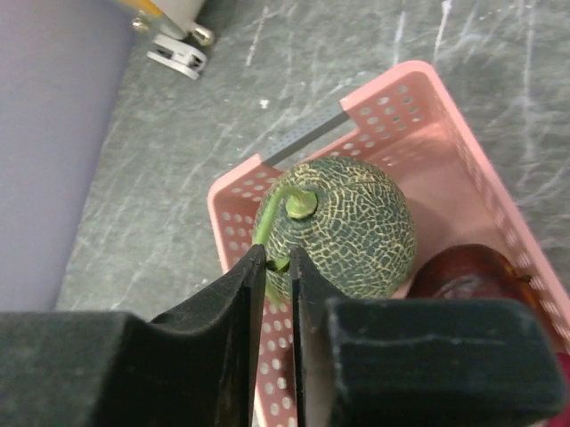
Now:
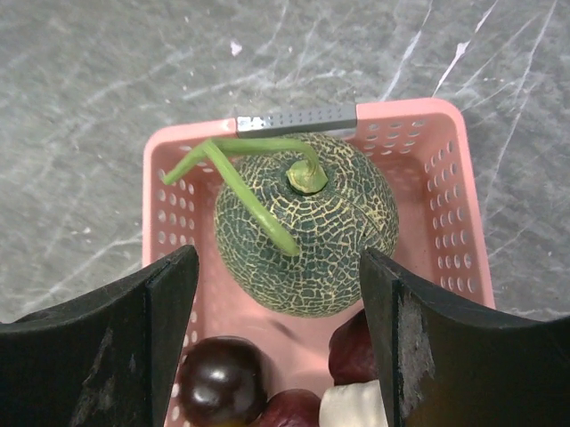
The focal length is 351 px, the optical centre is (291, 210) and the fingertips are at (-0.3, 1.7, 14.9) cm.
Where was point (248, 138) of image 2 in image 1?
[275, 163]
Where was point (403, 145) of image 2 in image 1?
[409, 114]
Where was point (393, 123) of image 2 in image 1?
[378, 100]
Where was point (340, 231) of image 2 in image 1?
[356, 206]
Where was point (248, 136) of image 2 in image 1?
[275, 160]
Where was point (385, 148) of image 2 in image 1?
[395, 123]
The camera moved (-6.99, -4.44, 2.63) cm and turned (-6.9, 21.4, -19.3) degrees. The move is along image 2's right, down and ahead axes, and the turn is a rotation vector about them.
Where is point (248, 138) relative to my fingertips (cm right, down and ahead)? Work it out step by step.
In image 1: (275, 163)
Lens distortion: small
Corrected for the turn = (275, 163) rotated by (6.9, -21.4, 19.3) degrees = (162, 87)
Shift in x = 162 - 248 = -86 px
Pixels from centre = 162 - 291 = -129 px
Depth = (focal length · move right - pixels from centre · move ahead) / shift = (351 · (-6.99) - (-129) · 2.63) / (-86) = (-2453.49 - (-339.27)) / (-86) = -2114.22 / (-86) = 24.6 cm
Right of the camera = (x - centre x) · depth / focal length = (248 - 291) · 24.6 / 351 = -3.0 cm
Down from the camera = (y - centre y) · depth / focal length = (138 - 210) · 24.6 / 351 = -5.0 cm
Offset = (right, down, depth) - fingertips = (-3.0, -5.0, 24.6) - (-0.3, 1.7, 14.9) = (-2.7, -6.7, 9.7) cm
Between the fingers? no
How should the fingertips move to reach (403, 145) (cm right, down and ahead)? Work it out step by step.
In image 1: (409, 114)
Lens distortion: small
Corrected for the turn = (409, 114) rotated by (6.9, -21.4, 19.3) degrees = (308, 98)
Shift in x = 308 - 403 = -95 px
Pixels from centre = 308 - 291 = 17 px
Depth = (focal length · move right - pixels from centre · move ahead) / shift = (351 · (-6.99) - 17 · 2.63) / (-95) = (-2453.49 - 44.71) / (-95) = -2498.2 / (-95) = 26.3 cm
Right of the camera = (x - centre x) · depth / focal length = (403 - 291) · 26.3 / 351 = 8.4 cm
Down from the camera = (y - centre y) · depth / focal length = (145 - 210) · 26.3 / 351 = -4.9 cm
Offset = (right, down, depth) - fingertips = (8.4, -4.9, 26.3) - (-0.3, 1.7, 14.9) = (8.7, -6.6, 11.4) cm
Between the fingers? no
